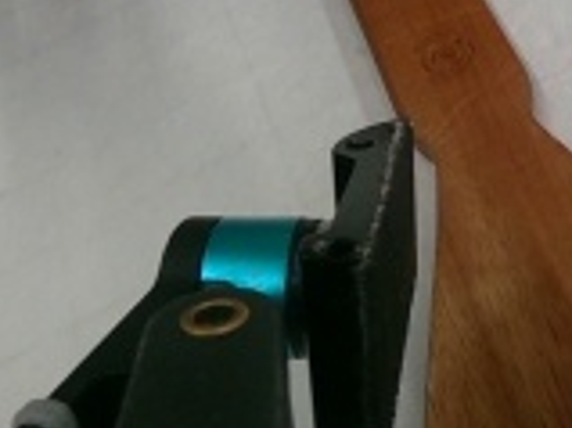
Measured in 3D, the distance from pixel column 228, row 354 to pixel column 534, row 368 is 5.4 centimeters.
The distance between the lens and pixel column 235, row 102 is 17.2 centimeters.
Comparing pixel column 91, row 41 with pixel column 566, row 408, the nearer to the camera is pixel column 566, row 408.
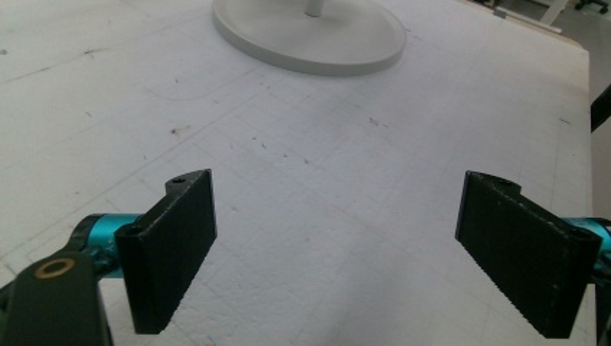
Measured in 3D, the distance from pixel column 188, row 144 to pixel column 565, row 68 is 44.6 centimeters.
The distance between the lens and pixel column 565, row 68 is 38.0 centimeters.
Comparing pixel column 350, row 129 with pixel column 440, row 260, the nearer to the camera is pixel column 440, row 260.
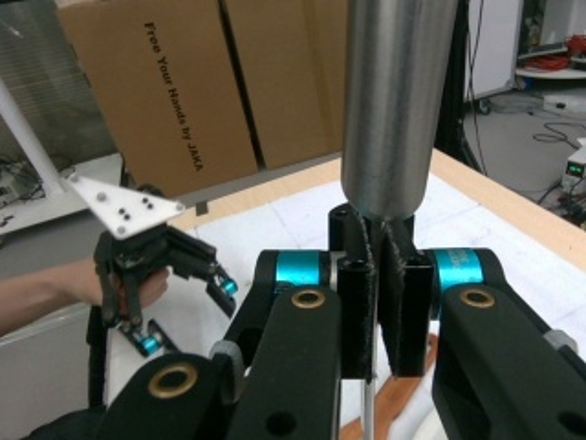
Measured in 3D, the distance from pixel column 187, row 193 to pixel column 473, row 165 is 144.3 centimeters.
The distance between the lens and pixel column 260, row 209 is 65.3 centimeters.
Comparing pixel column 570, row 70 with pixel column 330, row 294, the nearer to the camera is pixel column 330, row 294.
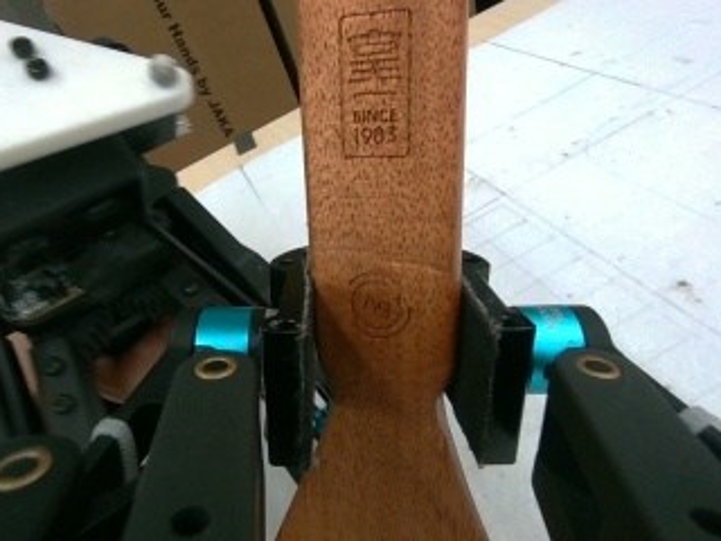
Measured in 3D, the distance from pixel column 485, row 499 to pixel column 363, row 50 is 15.8 centimeters.
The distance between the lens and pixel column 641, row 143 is 29.1 centimeters.
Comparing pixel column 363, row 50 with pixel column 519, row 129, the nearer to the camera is pixel column 363, row 50.
